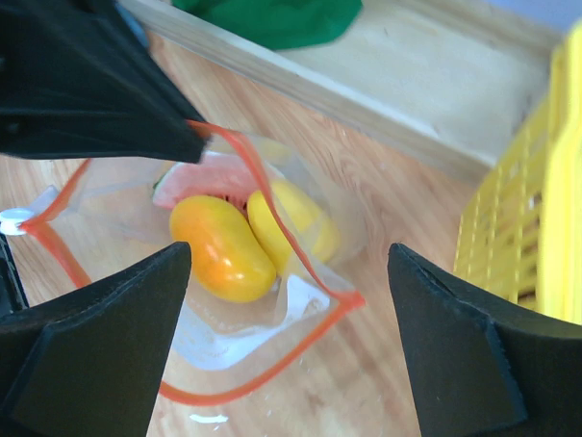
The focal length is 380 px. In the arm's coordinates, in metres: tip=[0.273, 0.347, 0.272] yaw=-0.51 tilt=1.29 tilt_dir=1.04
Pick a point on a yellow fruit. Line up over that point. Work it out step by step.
Yellow fruit: at (231, 264)
Where the gripper would land: (277, 326)
Offset right in the image ≈ -0.041 m
Offset up in the image ≈ 0.040 m
Image right, in the arm's axes = (cos(yaw), sin(yaw)) = (cos(-0.51), sin(-0.51)) = (0.873, -0.488)
Image up, in the arm's axes = (-sin(yaw), cos(yaw)) = (0.488, 0.873)
Move = offset right × image right + offset up × image up = -0.041 × (0.873, -0.488) + 0.040 × (0.488, 0.873) = (-0.016, 0.055) m
New position = tip + move = (0.273, 0.347) + (-0.016, 0.055) = (0.257, 0.402) m
Distance to move = √((-0.016)² + 0.055²) = 0.057 m
Already lined up (within 0.02 m)? 0.057 ≥ 0.02, so no
